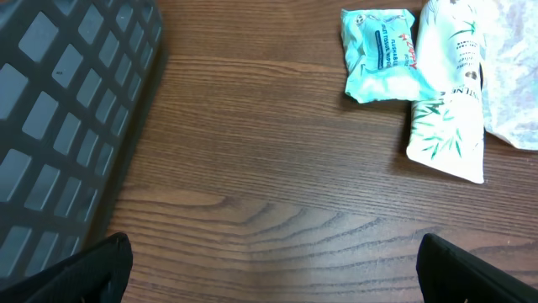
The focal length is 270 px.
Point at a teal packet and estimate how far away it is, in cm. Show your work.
Position in the image: (385, 78)
Edges: (345, 57), (414, 53)
Apparent size = sqrt((414 - 345)^2 + (57 - 53)^2) = 69 px
Physical size ≈ 6.8 cm
Depth = focal length * physical size / apparent size = 270 * 6.8 / 69 = 26.6 cm
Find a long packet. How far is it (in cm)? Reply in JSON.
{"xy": [445, 147], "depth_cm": 22.6}
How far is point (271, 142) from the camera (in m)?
0.268
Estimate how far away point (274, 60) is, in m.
0.311
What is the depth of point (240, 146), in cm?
27.0
